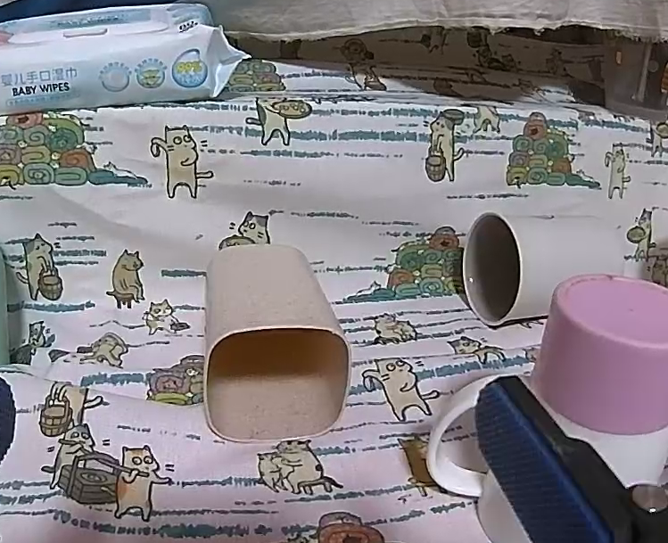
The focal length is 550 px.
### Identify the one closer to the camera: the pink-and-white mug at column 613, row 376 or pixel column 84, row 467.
The pink-and-white mug at column 613, row 376.

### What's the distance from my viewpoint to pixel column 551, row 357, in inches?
7.4 in.

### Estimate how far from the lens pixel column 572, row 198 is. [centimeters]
46.4 cm.

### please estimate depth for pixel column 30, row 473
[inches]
8.5 in.

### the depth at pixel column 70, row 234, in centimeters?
35.4 cm.

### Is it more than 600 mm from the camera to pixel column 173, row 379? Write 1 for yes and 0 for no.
0

